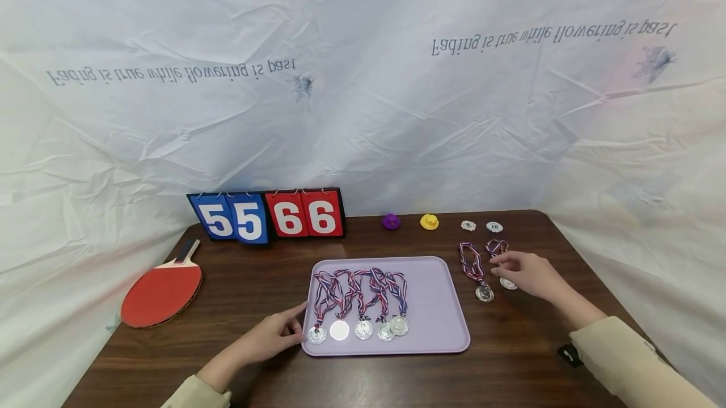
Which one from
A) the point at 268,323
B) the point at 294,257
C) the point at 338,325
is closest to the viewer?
the point at 268,323

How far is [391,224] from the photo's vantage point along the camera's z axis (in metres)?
0.685

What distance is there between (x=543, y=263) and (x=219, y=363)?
529mm

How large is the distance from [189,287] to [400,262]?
465 mm

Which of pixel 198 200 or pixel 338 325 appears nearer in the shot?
pixel 338 325

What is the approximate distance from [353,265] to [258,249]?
25.7 cm

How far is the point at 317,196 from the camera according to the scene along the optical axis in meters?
0.609

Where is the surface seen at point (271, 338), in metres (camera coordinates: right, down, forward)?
(-0.141, 0.237, 0.410)

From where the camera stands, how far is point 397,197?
26.50 inches

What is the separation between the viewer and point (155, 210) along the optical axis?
2.072ft

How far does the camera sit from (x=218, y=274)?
61.2cm

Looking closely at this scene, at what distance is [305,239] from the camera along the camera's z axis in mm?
699

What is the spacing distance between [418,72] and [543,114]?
0.282 m

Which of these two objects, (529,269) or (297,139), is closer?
(529,269)

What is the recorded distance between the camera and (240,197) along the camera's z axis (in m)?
0.610

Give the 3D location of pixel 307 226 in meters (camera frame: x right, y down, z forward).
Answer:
(-0.137, 0.069, 0.656)

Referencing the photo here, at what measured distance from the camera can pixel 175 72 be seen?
41.4cm

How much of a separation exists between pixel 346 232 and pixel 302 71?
0.427 meters

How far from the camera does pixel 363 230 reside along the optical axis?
0.720 metres

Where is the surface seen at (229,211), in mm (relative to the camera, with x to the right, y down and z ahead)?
(-318, 25, 631)

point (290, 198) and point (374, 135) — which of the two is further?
point (290, 198)

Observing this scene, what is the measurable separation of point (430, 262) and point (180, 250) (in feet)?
2.019

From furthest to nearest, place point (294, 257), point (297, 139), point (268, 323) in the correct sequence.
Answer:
point (294, 257) > point (297, 139) > point (268, 323)
